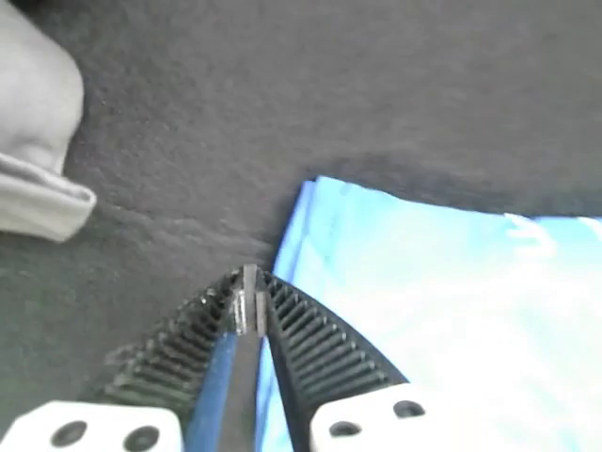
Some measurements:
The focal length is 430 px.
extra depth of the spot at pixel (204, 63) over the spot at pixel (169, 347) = 4.7 cm
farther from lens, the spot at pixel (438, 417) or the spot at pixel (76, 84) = the spot at pixel (76, 84)
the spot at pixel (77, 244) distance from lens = 16.3 cm
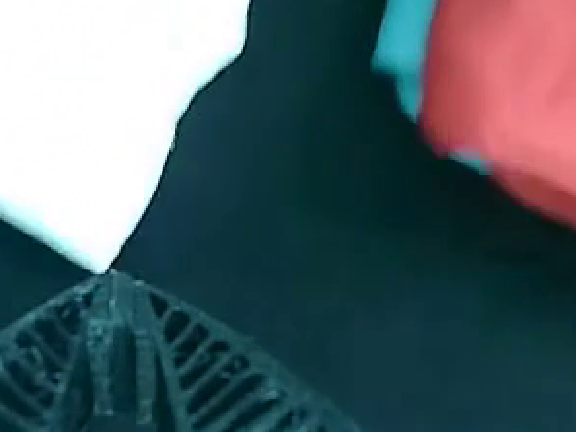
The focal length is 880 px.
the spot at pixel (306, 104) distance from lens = 29.8 cm
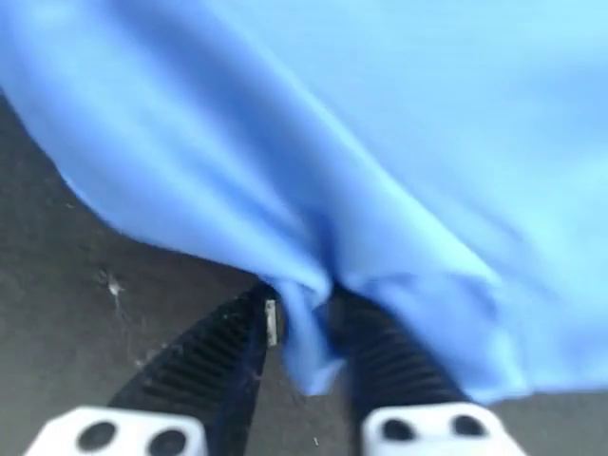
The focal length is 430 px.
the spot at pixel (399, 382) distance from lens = 9.0 cm
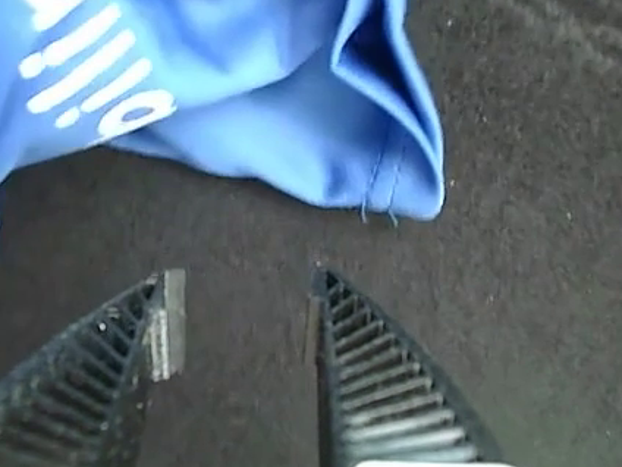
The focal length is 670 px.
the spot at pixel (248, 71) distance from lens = 14.0 cm
